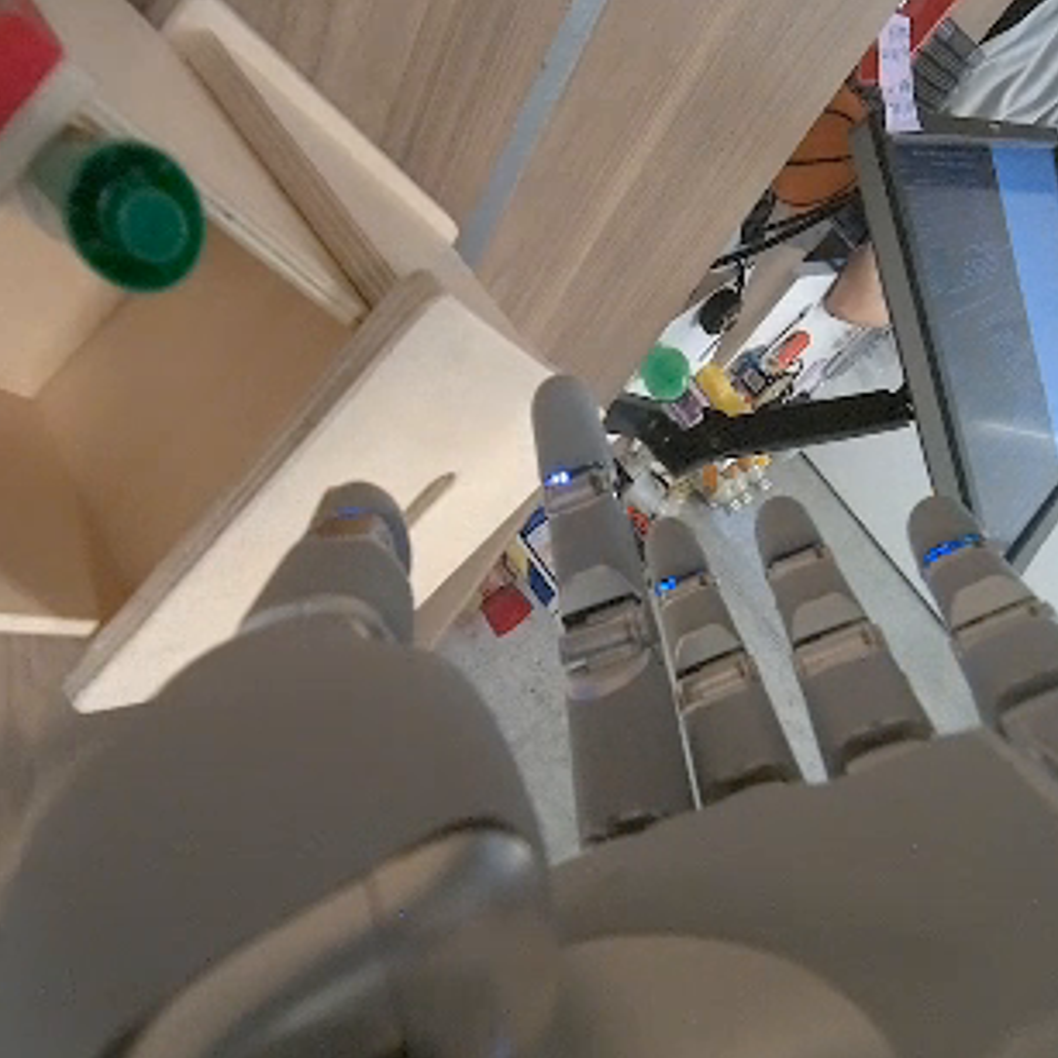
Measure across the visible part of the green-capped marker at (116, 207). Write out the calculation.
True size ≈ 1.7 cm
Endpoints: (76, 248), (166, 158)
Size in pixels = √((166 − 76)² + (248 − 158)²) = 127 px
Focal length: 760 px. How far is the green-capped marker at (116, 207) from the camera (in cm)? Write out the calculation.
Distance from the camera = focal length × true size ÷ size in pixels = 760 × 1.7 ÷ 127 = 10.2 cm
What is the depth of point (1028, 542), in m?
0.708
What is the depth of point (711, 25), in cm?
34.9
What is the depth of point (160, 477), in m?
0.222
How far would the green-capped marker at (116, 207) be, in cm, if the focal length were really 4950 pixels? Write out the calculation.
Distance from the camera = focal length × true size ÷ size in pixels = 4950 × 1.7 ÷ 127 = 66.3 cm
